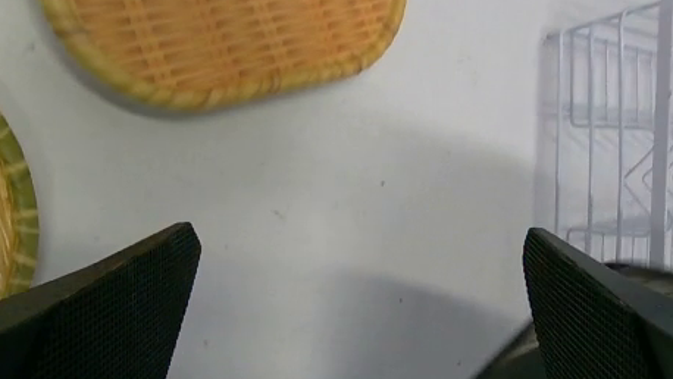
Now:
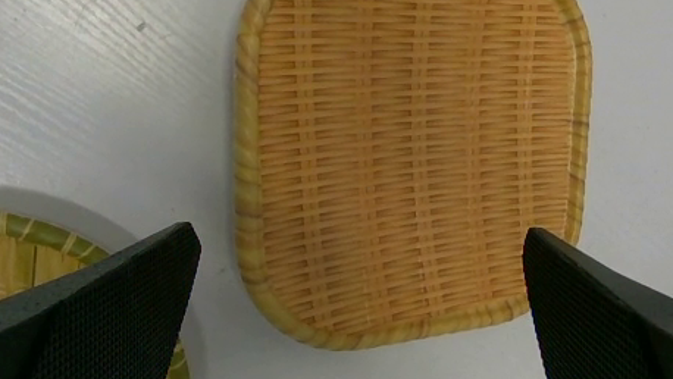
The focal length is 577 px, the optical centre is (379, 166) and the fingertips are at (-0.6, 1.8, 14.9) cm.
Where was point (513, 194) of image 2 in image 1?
out of view
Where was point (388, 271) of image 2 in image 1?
[223, 29]
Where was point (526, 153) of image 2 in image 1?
out of view
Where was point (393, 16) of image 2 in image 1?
out of view
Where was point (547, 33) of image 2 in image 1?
out of view
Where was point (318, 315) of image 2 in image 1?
[156, 73]
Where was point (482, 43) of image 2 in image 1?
out of view
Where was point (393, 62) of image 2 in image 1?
out of view
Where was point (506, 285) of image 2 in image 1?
[349, 39]
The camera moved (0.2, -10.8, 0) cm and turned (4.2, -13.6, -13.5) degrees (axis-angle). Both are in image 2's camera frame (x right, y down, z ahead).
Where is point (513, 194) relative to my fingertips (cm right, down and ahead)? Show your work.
Match in image 1: out of view, so can't triangulate
Depth ≈ 32.0 cm
Right of the camera = (x - centre x) · depth / focal length = (513 - 379) · 32.0 / 577 = 7.4 cm
Down from the camera = (y - centre y) · depth / focal length = (194 - 166) · 32.0 / 577 = 1.6 cm
From the fingertips = (right, down, depth) - fingertips = (7.4, 1.6, 32.0) - (-0.6, 1.8, 14.9) = (8.0, -0.2, 17.1) cm
Between the fingers? no
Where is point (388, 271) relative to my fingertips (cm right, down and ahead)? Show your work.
Match in image 1: (223, 29)
Lens distortion: small
Corrected for the turn = (223, 29) rotated by (-4.2, 13.6, 13.5) degrees = (393, 61)
Shift in y = 61 - 271 = -210 px
Pixels from centre = 61 - 166 = -105 px
Depth = (focal length · move down - pixels from centre · move ahead) / shift = (577 · (-10.8) - (-105) · 0) / (-210) = (-6231.6 - 0) / (-210) = -6231.6 / (-210) = 29.7 cm
Right of the camera = (x - centre x) · depth / focal length = (388 - 379) · 29.7 / 577 = 0.5 cm
Down from the camera = (y - centre y) · depth / focal length = (271 - 166) · 29.7 / 577 = 5.4 cm
From the fingertips = (right, down, depth) - fingertips = (0.5, 5.4, 29.7) - (-0.6, 1.8, 14.9) = (1.1, 3.6, 14.8) cm
Between the fingers? no
